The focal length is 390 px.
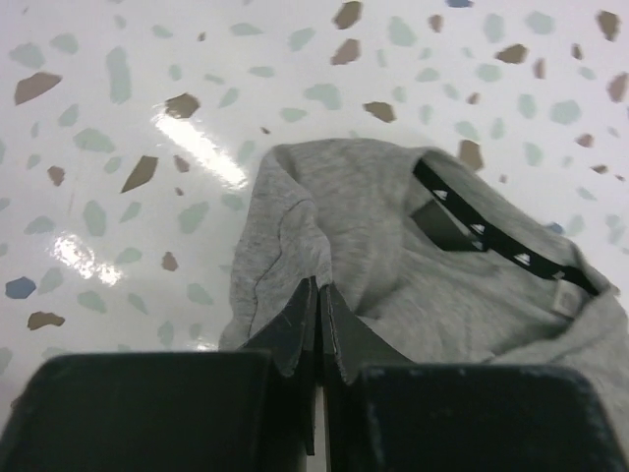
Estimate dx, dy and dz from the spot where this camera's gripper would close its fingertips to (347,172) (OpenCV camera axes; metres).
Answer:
(0.015, -0.056, 0.062)

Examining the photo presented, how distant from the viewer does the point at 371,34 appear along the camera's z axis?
23.0cm

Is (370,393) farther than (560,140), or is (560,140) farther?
(560,140)

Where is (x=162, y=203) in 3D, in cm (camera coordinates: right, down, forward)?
(-9.1, -2.2, 21.9)

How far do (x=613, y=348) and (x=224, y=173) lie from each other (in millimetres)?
250

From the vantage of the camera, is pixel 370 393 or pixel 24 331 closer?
pixel 370 393

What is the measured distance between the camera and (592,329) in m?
0.220

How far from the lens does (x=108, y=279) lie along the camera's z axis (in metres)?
0.216

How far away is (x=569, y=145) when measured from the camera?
9.57 inches

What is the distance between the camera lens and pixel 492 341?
233mm

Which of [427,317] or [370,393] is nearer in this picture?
[370,393]

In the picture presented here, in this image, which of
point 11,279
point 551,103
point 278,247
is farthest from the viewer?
point 551,103

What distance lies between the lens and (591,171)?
0.802ft

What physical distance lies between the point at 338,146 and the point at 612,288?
0.563 ft

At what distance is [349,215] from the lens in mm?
209

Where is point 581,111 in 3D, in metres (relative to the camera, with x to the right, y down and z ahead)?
(0.165, -0.083, 0.244)

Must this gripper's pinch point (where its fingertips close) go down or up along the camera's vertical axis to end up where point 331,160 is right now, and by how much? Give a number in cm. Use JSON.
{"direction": "up", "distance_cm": 6.2}

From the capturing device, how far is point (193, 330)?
220 mm

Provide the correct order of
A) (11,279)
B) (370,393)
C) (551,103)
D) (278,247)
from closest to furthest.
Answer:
(370,393) < (278,247) < (11,279) < (551,103)

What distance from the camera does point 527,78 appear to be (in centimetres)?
24.0

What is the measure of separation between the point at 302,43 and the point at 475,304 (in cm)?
18.6

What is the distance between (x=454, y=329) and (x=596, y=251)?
0.109m

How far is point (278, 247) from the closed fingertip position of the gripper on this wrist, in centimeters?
3.8

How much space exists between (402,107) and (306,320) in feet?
0.572

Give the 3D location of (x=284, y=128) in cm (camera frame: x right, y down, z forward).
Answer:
(-2.2, -6.6, 22.5)

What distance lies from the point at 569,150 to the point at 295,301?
0.222m

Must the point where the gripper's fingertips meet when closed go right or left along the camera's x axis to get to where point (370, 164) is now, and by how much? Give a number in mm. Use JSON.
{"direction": "right", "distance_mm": 27}
